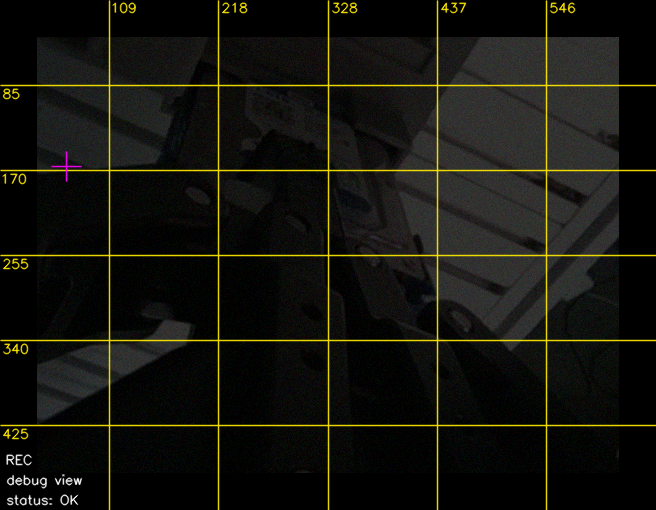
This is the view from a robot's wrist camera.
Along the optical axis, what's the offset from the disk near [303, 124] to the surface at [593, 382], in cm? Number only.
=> 144.0
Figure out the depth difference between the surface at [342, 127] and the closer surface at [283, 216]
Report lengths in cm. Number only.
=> 20.9
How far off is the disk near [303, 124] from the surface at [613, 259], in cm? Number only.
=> 129.8
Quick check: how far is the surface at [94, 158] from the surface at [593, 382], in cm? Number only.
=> 162.9
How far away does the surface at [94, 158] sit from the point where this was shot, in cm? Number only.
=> 38.4
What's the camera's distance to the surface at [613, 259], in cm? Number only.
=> 145.9
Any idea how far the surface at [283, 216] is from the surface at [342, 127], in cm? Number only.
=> 21.7
